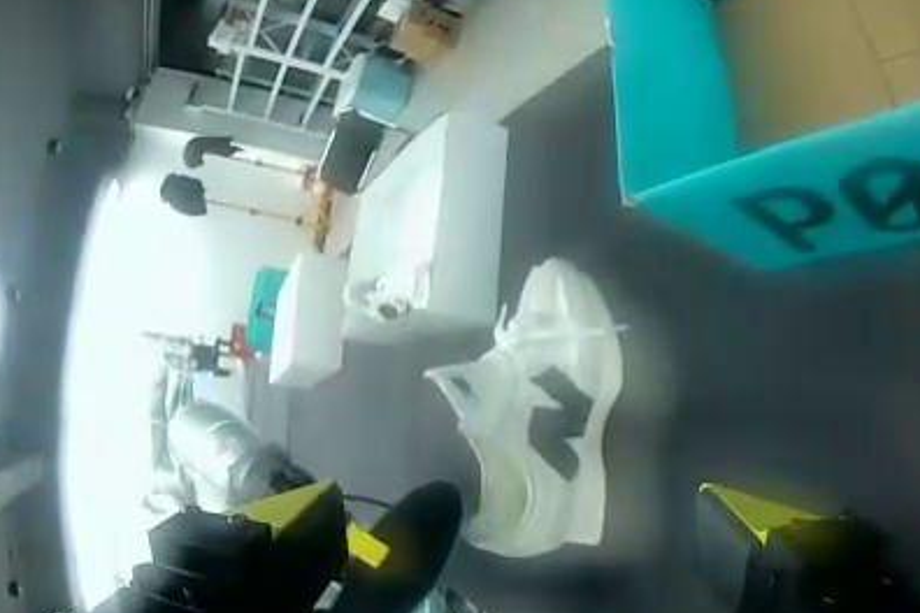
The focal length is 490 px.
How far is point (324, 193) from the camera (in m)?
4.546
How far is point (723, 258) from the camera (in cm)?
37.5
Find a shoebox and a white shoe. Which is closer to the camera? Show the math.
Shoebox: pixel (807, 101), depth: about 31.1 cm
White shoe: pixel (533, 402), depth: about 41.7 cm
Compare the depths: 31.1 < 41.7
Answer: shoebox
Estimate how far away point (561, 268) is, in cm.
46.8
